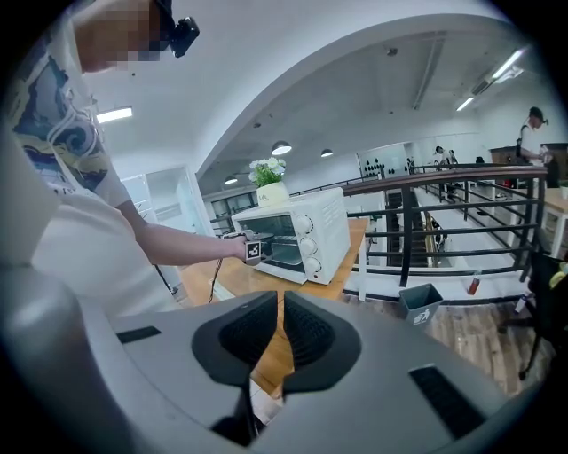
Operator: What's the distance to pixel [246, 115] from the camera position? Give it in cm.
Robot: About 140.4cm from the camera.
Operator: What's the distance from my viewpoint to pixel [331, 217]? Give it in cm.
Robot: It's roughly 39.4cm from the lens.
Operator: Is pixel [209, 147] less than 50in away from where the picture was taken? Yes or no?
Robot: No
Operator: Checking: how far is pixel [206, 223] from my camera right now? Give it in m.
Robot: The depth is 2.886m.
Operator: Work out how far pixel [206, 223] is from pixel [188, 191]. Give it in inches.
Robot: Just about 36.3in.
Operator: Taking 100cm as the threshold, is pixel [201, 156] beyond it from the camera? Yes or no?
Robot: Yes
